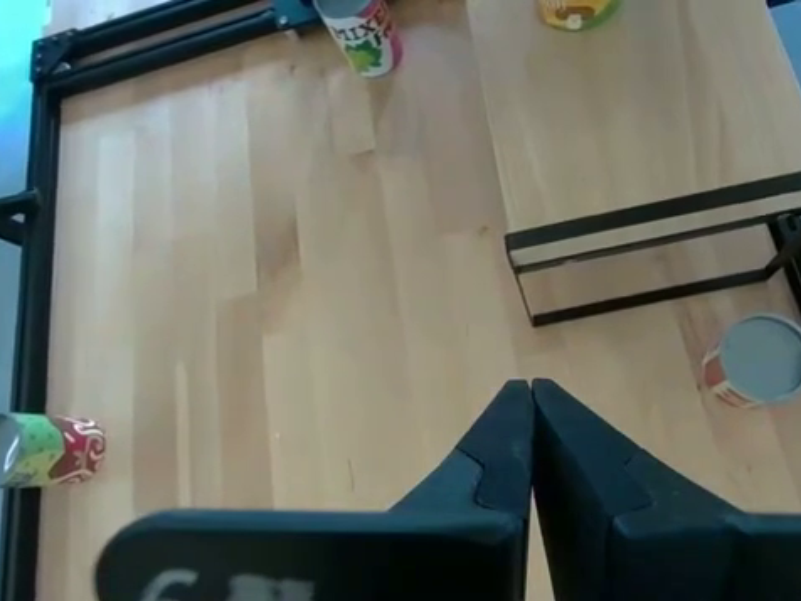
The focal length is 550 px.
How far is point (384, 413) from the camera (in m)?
0.484
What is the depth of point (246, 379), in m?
0.517
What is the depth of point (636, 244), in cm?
32.7
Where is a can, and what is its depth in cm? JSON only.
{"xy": [26, 452], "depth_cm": 45.1}
